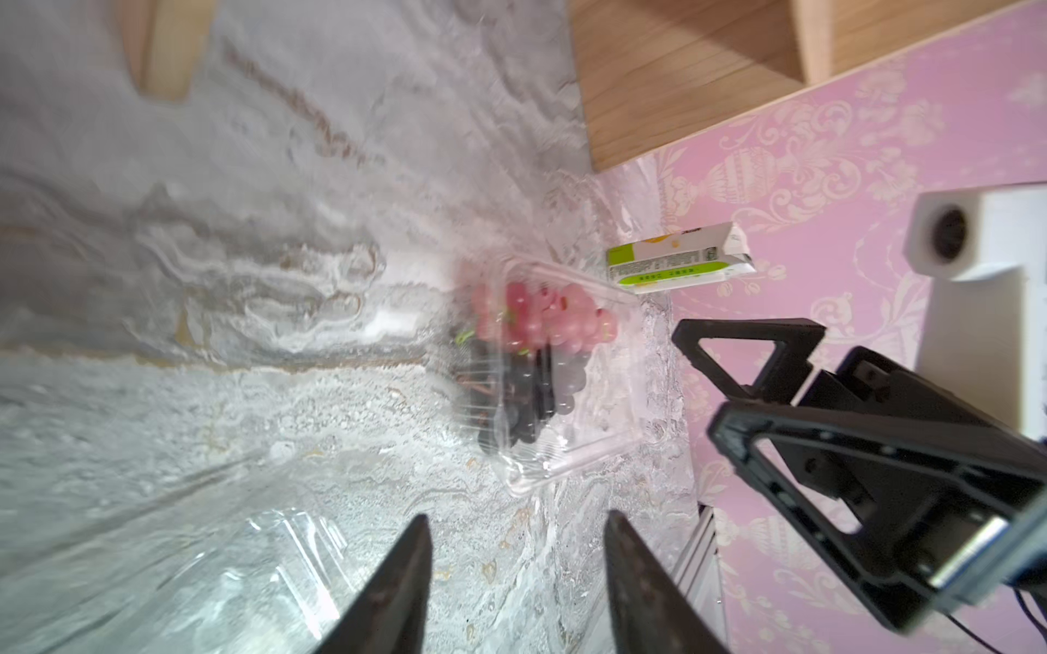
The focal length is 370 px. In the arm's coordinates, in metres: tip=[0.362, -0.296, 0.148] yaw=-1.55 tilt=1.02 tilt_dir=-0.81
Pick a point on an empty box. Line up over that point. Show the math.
Empty box: pixel (271, 544)
Spot straight below the gripper: (308, 459)
Gap right in the image ≈ -0.013 m
Gap up in the image ≈ -0.034 m
Image right, in the arm's axes = (cos(yaw), sin(yaw)) = (cos(-1.55), sin(-1.55)) = (0.021, -1.000)
Image up, in the arm's axes = (-sin(yaw), cos(yaw)) = (1.000, 0.021)
Move = gap right * image right + gap up * image up = -0.013 * (0.021, -1.000) + (-0.034) * (1.000, 0.021) = (-0.034, 0.012) m
Goal = tip + move = (0.362, -0.296) + (-0.034, 0.012) = (0.328, -0.284) m
Distance to move = sqrt((-0.034)^2 + 0.012^2) = 0.036 m
Already lined up (within 0.02 m)? 0.036 >= 0.02, so no
